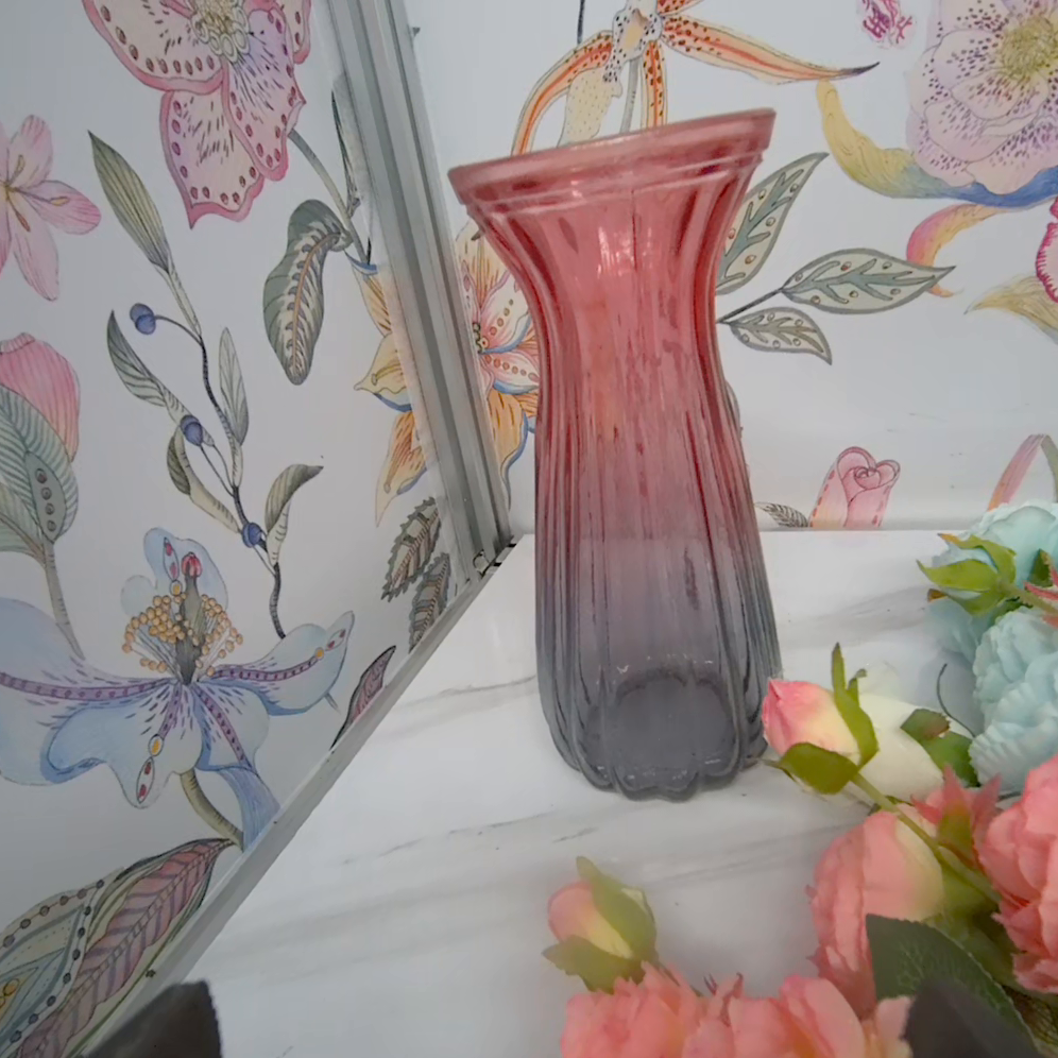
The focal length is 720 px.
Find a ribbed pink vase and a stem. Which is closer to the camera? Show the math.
Ribbed pink vase: at (607, 219), depth ~ 19.7 cm
Stem: at (188, 781), depth ~ 34.7 cm
Comparison: 19.7 < 34.7
Closer to the camera: ribbed pink vase
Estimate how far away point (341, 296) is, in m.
0.435
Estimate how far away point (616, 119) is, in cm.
42.8
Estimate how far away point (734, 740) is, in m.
0.278
